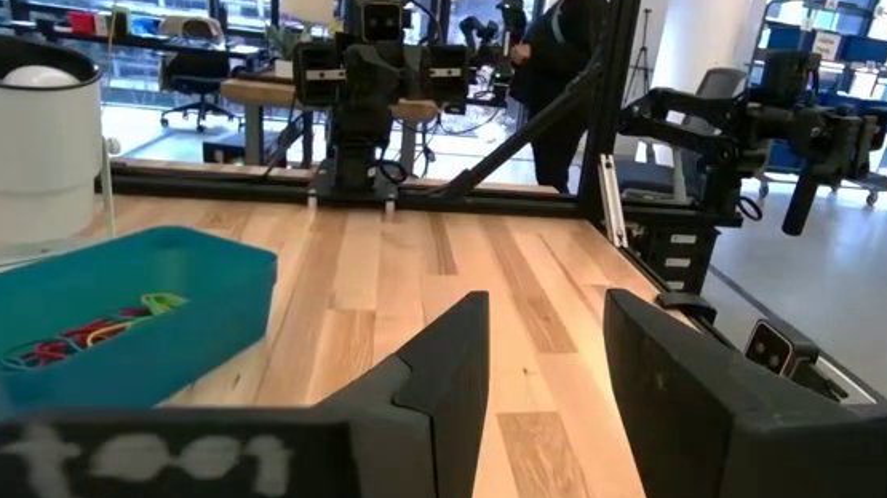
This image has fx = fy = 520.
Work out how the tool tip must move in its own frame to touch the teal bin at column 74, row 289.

left by 13.3 inches, then down by 4.8 inches, then forward by 9.8 inches

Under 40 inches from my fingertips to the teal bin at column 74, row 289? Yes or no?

yes

